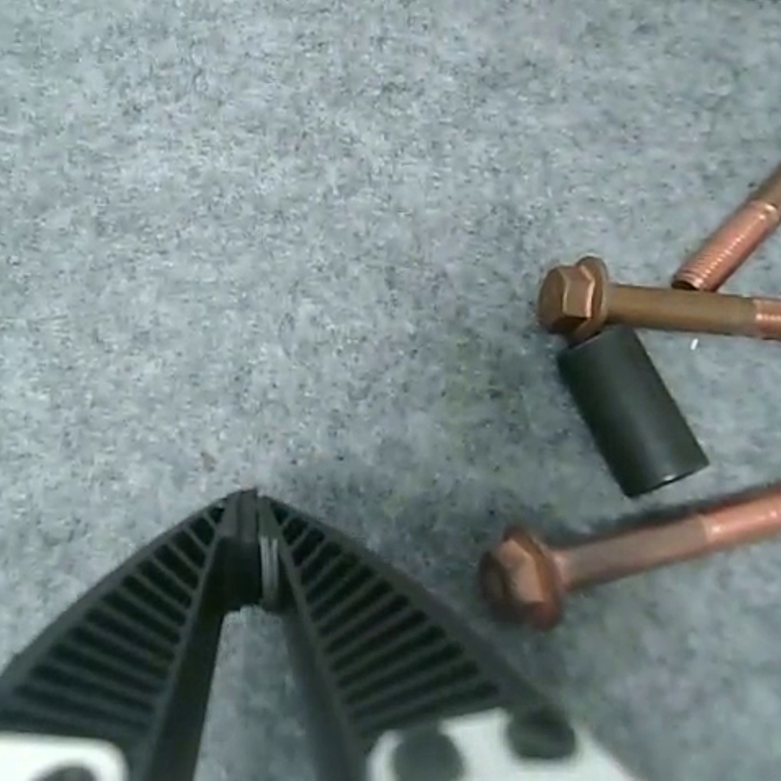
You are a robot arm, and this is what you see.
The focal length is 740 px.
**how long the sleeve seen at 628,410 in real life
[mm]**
34 millimetres.

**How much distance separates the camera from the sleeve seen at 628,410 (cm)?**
15.7 centimetres.

